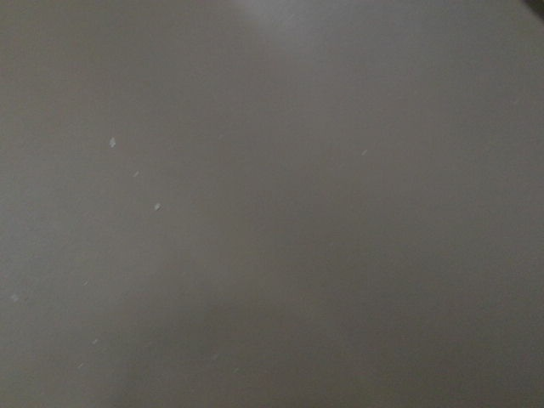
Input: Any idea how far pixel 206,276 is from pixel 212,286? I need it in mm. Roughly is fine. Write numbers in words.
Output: Seven millimetres.
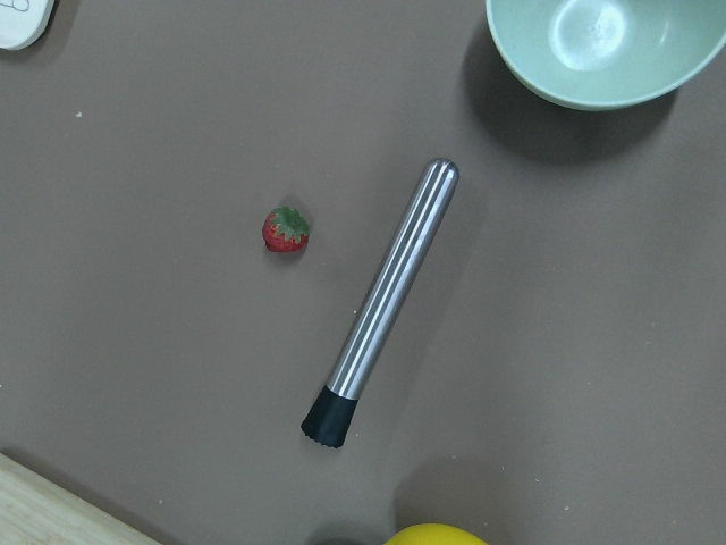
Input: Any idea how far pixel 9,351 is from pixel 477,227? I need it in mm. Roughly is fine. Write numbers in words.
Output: Three hundred ninety-eight millimetres.
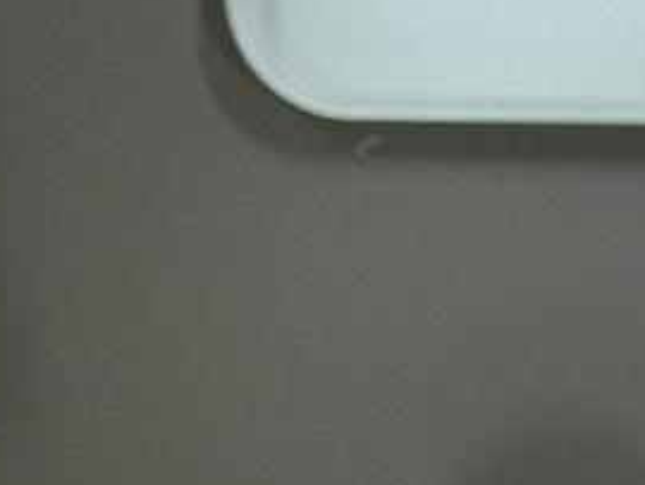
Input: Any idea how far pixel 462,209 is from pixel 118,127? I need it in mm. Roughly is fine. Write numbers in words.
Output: Ninety-eight millimetres.
